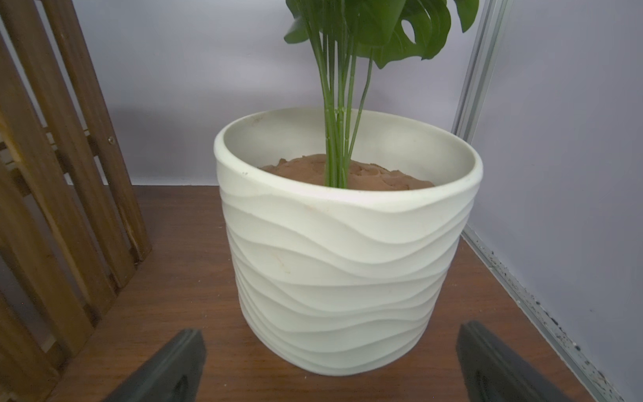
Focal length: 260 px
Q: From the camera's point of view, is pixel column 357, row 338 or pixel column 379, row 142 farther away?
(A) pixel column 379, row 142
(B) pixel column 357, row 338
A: (A) pixel column 379, row 142
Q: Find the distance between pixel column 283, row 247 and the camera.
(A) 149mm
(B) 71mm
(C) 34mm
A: (A) 149mm
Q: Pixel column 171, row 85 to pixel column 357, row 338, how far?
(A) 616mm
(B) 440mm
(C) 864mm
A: (B) 440mm
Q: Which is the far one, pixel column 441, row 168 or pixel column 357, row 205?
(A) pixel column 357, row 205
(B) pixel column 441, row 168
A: (B) pixel column 441, row 168
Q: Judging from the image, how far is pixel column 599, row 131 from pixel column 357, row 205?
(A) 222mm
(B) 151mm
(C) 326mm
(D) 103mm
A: (C) 326mm
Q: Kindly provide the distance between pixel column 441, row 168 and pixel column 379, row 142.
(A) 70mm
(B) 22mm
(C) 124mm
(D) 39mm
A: (A) 70mm
